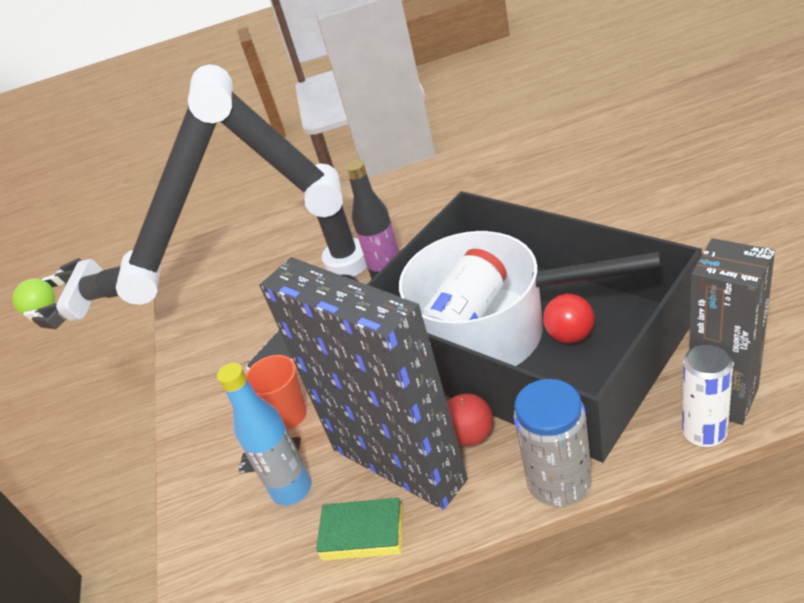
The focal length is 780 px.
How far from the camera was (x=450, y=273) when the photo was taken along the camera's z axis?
1.13 metres

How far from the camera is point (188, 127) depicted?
3.792ft

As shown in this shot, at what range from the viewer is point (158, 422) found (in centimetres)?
120.9

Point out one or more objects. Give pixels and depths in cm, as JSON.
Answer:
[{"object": "bottle", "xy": [265, 440], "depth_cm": 95.2}]

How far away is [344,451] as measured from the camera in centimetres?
106.5

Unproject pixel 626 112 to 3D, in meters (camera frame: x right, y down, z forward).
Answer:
(0.454, -0.381, 1.572)

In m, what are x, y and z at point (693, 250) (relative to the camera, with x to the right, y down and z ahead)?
(0.396, -0.069, 1.057)

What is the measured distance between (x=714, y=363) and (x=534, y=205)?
589 mm

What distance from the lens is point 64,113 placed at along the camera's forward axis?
176.76 inches

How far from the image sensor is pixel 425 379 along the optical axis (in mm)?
856

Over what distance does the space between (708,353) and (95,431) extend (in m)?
2.08

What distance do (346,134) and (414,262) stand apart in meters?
2.49

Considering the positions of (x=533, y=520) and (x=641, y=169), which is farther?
(x=641, y=169)

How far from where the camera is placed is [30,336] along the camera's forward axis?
9.616ft

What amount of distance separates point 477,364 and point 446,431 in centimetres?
12.1

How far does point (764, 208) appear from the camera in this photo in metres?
1.27

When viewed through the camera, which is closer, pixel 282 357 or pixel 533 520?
pixel 533 520

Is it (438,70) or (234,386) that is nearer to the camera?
(234,386)
